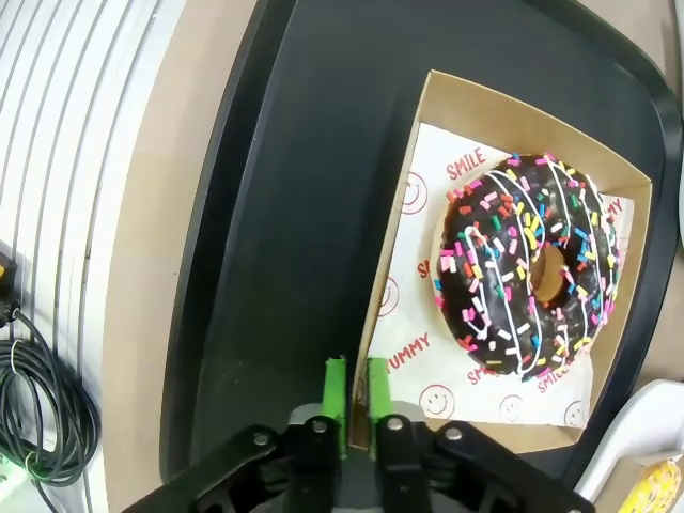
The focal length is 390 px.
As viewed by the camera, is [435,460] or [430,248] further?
[430,248]

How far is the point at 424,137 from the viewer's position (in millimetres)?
158

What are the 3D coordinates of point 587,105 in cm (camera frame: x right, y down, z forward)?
(13.6, -8.9, 17.2)

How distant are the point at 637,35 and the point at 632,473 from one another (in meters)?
0.312

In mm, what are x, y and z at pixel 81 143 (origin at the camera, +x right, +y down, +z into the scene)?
(-234, -108, 278)

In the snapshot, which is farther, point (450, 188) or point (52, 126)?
point (52, 126)

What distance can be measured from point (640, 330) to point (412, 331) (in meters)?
0.163

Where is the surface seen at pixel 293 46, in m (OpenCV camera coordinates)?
(-0.022, -0.098, 0.153)

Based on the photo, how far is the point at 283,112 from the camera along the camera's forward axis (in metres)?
0.158

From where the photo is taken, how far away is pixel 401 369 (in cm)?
16.7

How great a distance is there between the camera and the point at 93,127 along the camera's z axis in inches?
10.93

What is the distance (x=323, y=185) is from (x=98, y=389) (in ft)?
1.025

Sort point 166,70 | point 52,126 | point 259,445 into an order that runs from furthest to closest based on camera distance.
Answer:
1. point 52,126
2. point 166,70
3. point 259,445

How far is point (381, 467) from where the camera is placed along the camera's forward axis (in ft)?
0.268

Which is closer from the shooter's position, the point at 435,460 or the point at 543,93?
the point at 435,460

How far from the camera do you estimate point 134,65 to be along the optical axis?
10.74 inches

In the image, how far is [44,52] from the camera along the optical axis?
0.254 metres

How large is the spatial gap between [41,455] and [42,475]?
0.022 meters

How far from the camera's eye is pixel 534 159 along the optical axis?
13.6 centimetres

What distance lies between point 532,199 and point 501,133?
0.036 meters

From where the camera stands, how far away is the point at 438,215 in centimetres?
16.1

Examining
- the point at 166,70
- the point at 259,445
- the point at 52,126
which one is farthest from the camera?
the point at 52,126

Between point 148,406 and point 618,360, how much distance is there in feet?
0.901
